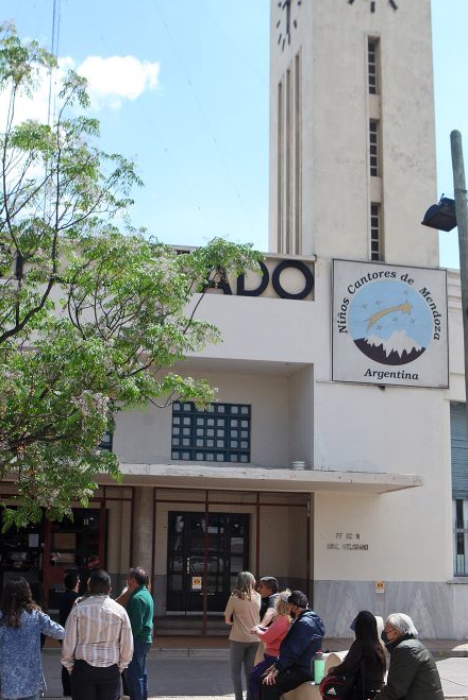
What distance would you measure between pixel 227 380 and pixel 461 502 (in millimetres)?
5840

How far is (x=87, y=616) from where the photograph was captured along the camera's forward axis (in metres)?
7.35

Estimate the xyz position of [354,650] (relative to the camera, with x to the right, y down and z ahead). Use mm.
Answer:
(1006, 2514, 7563)

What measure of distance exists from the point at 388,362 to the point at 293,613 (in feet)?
37.3

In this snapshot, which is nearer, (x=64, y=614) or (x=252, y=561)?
(x=64, y=614)

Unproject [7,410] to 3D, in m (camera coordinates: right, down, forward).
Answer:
(-2.46, 0.66, 9.74)

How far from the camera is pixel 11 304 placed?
10.3 meters

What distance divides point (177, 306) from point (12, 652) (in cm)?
520

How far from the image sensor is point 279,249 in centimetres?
2372

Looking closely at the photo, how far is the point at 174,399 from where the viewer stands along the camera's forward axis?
61.1 ft

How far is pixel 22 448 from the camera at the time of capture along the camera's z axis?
10056 mm

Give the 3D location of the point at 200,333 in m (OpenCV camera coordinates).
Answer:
(-0.44, -0.22, 11.93)

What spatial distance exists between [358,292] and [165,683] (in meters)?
9.73

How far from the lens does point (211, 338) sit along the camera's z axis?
1266cm

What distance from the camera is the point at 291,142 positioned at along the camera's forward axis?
2277cm

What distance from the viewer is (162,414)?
19955 millimetres

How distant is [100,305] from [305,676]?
17.1ft

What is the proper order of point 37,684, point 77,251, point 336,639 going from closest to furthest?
point 37,684 < point 77,251 < point 336,639

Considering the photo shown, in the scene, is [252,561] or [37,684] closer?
[37,684]

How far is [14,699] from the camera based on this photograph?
6639mm

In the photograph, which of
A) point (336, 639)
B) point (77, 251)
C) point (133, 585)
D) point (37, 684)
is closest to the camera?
point (37, 684)

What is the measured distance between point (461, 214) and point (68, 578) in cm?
630

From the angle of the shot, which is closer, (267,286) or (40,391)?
(40,391)
